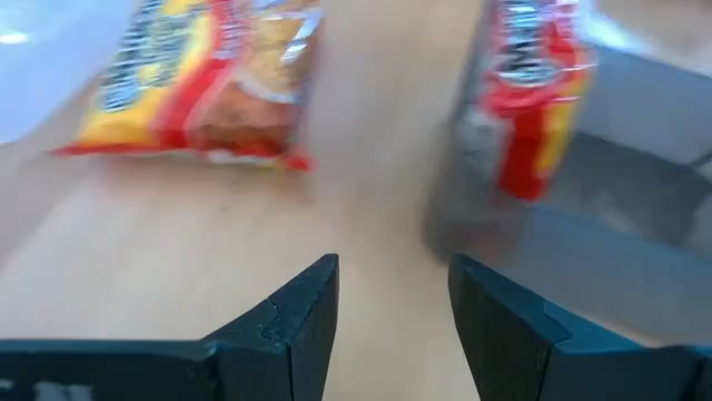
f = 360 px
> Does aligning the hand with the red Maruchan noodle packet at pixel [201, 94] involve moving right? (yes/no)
No
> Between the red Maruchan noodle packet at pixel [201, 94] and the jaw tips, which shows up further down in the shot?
The jaw tips
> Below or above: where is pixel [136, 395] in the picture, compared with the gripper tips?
Below
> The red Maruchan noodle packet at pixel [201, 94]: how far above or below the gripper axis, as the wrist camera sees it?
46 millimetres up
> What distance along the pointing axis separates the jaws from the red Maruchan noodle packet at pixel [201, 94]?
90 millimetres
